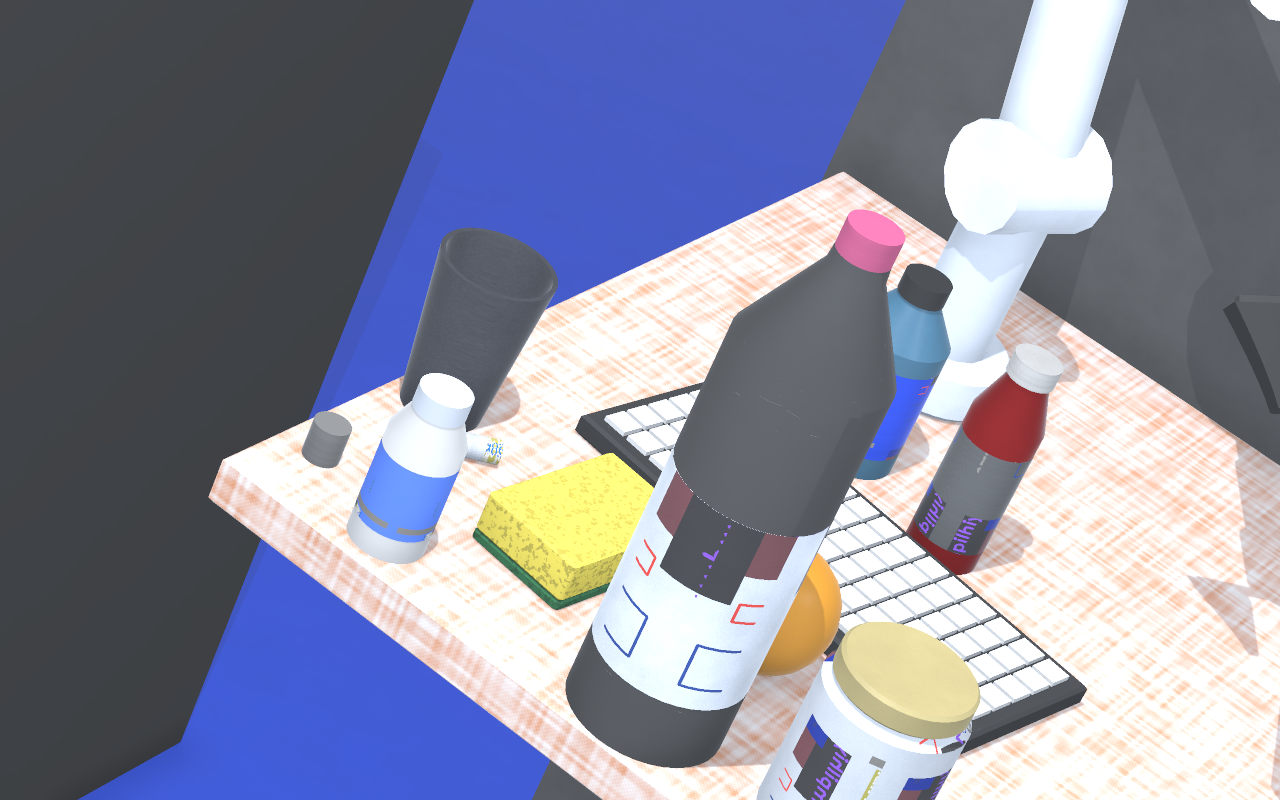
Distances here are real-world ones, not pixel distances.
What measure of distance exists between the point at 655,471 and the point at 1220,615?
378mm

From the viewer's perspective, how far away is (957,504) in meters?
2.058

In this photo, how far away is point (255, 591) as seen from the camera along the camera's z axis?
3.188 meters

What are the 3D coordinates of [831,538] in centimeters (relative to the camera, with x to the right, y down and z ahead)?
(10.9, 7.9, 203.2)

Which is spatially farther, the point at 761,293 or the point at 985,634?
the point at 761,293

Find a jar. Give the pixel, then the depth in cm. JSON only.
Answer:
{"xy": [877, 720], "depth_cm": 175.0}

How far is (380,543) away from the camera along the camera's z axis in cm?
187.7

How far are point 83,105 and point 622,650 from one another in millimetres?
637

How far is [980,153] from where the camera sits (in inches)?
84.94

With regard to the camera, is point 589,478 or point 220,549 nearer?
point 589,478

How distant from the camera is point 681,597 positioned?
1.772m

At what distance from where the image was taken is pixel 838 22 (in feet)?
15.274

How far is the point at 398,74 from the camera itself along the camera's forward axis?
2579 mm

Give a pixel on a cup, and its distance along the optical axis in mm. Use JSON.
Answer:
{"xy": [478, 313], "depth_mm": 1955}

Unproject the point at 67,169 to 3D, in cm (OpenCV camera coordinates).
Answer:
(-36.5, -14.7, 227.0)

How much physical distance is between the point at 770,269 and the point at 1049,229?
0.691 ft

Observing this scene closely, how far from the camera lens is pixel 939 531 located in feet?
6.788

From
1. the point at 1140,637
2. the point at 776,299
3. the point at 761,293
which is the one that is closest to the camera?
the point at 776,299

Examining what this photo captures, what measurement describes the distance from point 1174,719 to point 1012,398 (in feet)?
0.682
